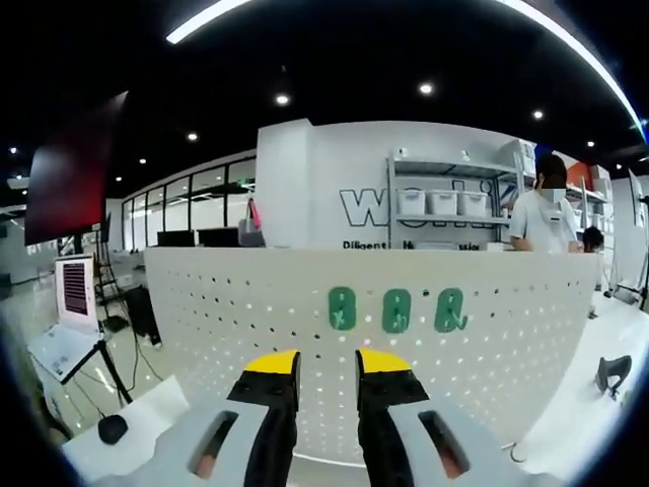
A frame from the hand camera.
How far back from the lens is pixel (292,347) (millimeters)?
I'd say 216 mm.
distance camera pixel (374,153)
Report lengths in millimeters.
Looks like 2441 mm.
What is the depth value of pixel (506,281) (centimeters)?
About 15.4 cm from the camera.
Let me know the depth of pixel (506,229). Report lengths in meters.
2.038 m or so.
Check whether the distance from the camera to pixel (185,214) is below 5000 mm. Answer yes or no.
yes
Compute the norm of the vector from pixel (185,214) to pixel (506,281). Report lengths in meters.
About 4.992 m.
